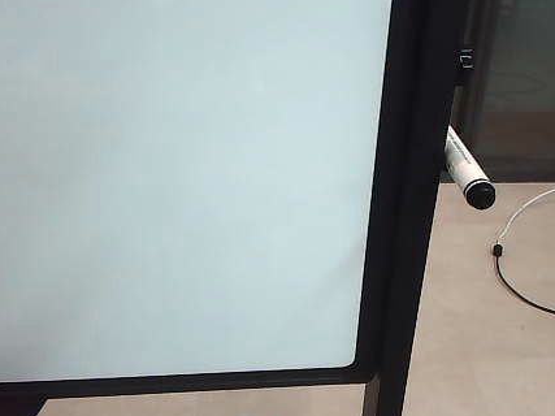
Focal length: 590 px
Question: How far apart are pixel (0, 216) and pixel (216, 178) in real space, point to point?
A. 13.0 cm
B. 4.6 cm
C. 7.7 cm
Answer: A

Question: dist pixel (27, 395) to pixel (168, 160)?
A. 3.7 cm
B. 22.0 cm
C. 12.1 cm
D. 6.7 cm
Answer: B

Question: Quick one: pixel (27, 395) or pixel (319, 34), which is farther out from the camera?
A. pixel (319, 34)
B. pixel (27, 395)
Answer: B

Question: Between pixel (168, 160) and pixel (553, 165), which is at greater depth?
A. pixel (168, 160)
B. pixel (553, 165)
Answer: B

Question: Camera distance of pixel (216, 178)?
A. 35.5 cm
B. 24.4 cm
Answer: A

Question: What depth does the camera see pixel (0, 216) at?
A. 75.8 cm
B. 36.5 cm
Answer: B

Question: Compute the depth of pixel (199, 186) in camera coordinates.
A. 55.8 cm
B. 35.7 cm
C. 87.1 cm
Answer: B

Question: Pixel (553, 165) from pixel (199, 186), distance?
A. 226.0 cm
B. 323.0 cm
Answer: A

